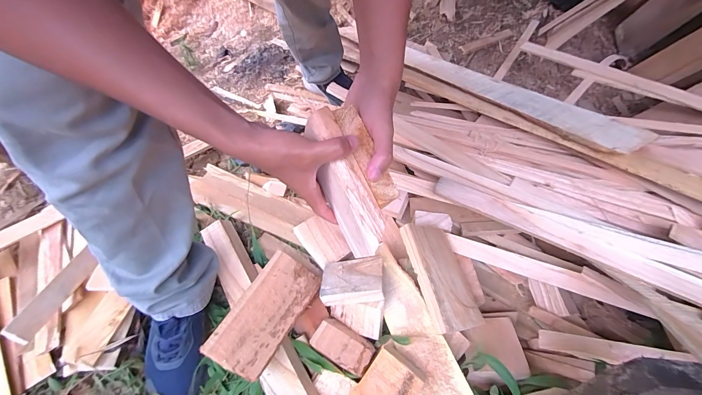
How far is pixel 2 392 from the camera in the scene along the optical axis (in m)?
0.507

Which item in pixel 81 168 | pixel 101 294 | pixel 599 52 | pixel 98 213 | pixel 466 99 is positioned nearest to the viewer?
pixel 81 168

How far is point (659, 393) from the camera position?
0.998ft

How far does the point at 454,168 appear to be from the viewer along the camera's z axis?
65.0cm

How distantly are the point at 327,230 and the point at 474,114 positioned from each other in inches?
21.00

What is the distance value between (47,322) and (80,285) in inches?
2.80

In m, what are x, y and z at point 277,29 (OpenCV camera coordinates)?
(-0.307, -0.696, 1.281)

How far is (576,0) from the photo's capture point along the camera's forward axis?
1173 millimetres

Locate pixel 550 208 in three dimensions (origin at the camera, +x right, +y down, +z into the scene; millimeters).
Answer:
(365, 20, 564)

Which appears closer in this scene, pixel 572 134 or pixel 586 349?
pixel 586 349

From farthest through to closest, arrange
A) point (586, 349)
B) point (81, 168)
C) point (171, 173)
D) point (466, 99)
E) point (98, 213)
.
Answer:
point (466, 99)
point (586, 349)
point (171, 173)
point (98, 213)
point (81, 168)

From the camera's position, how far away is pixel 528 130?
2.299 feet

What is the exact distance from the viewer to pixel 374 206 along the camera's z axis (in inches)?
13.16

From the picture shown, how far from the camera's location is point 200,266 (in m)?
0.547

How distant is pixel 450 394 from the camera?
481 mm

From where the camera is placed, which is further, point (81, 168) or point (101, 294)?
point (101, 294)

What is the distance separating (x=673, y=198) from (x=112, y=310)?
1.057m

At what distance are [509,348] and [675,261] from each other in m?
0.295

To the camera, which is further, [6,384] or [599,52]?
[599,52]

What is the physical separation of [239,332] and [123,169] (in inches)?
11.88

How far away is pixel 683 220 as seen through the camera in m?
0.543

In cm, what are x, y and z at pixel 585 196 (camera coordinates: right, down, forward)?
(45.3, -0.2, 59.6)

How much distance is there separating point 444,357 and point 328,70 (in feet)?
2.640
